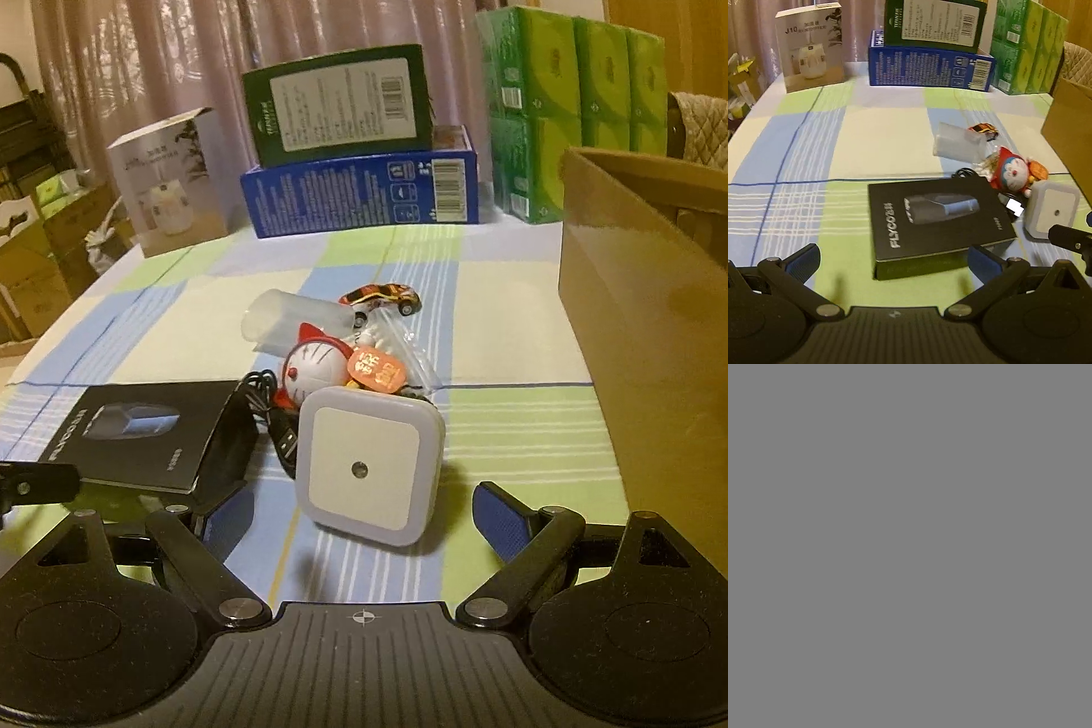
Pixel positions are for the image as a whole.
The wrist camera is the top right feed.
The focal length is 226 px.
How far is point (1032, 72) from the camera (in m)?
0.450
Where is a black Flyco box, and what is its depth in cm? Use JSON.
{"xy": [939, 220], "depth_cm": 18.7}
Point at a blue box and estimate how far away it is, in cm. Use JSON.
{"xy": [930, 66], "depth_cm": 41.8}
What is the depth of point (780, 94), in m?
0.419
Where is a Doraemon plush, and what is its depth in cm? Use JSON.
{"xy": [1015, 173], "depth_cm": 22.6}
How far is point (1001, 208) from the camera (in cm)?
19.7
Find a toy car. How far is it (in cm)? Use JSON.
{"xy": [985, 131], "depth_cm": 32.4}
